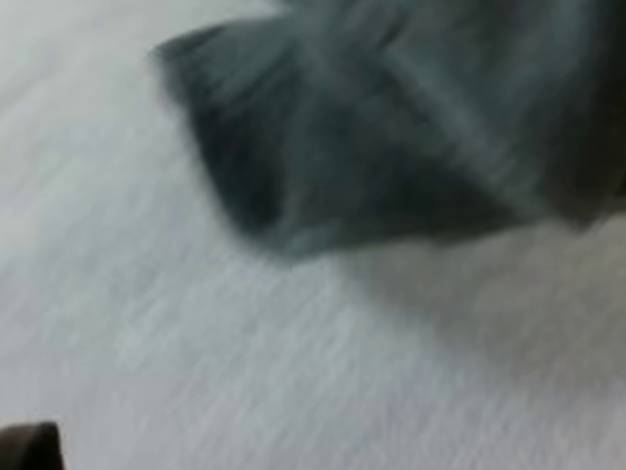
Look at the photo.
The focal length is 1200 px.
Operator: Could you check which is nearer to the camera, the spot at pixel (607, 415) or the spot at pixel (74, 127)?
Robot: The spot at pixel (607, 415) is closer to the camera.
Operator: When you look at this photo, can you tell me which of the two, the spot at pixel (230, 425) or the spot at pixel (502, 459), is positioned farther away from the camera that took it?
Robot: That would be the spot at pixel (230, 425).
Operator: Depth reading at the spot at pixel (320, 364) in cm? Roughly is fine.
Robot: Looks like 31 cm.
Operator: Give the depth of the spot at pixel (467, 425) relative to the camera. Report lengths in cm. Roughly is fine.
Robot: The camera is 28 cm from the spot at pixel (467, 425).
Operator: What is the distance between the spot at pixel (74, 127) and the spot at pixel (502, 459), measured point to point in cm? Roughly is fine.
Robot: Roughly 19 cm.
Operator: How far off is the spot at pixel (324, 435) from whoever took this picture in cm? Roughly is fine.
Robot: It's 31 cm away.
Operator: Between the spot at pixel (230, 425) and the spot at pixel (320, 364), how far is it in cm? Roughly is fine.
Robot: Close to 4 cm.
